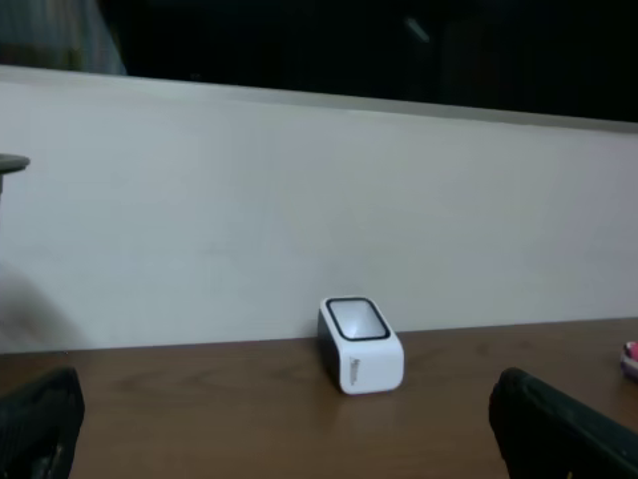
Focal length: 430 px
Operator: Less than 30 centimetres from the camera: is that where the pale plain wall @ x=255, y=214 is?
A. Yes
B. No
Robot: B. No
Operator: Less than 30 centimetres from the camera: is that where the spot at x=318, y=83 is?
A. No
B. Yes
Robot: A. No
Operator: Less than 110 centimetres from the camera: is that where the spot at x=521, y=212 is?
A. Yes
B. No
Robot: A. Yes
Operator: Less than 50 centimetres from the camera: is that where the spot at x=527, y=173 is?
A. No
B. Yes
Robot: A. No
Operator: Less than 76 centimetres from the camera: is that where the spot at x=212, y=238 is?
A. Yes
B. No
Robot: A. Yes
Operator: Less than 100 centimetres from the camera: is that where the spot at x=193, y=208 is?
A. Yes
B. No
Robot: A. Yes
